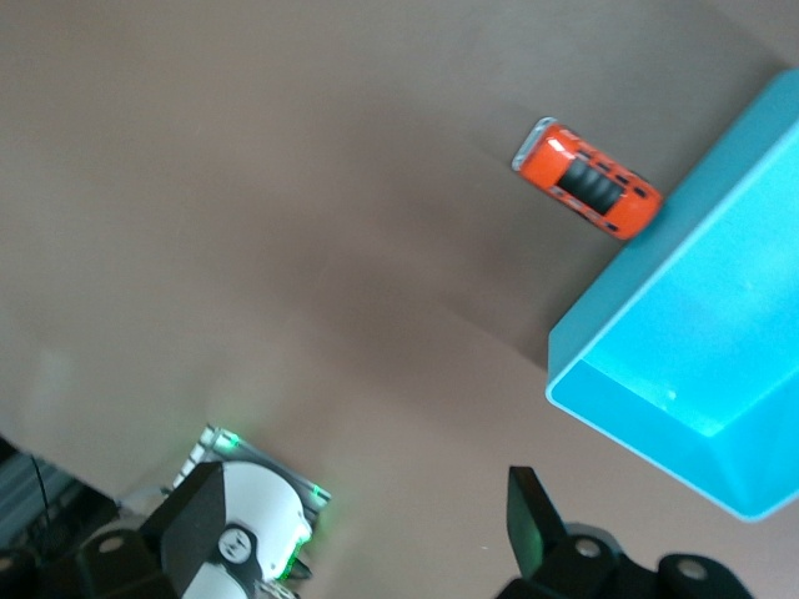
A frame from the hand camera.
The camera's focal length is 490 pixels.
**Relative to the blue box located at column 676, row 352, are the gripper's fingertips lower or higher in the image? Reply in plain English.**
In the image, the gripper's fingertips appear lower than the blue box located at column 676, row 352.

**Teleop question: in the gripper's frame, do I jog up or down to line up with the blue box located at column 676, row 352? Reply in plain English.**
It's down in the gripper's frame.

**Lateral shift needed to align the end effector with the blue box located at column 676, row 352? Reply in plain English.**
About 0.295 meters right.

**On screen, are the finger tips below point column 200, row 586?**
No.

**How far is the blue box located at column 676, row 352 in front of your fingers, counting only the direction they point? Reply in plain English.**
Something like 0.325 meters.

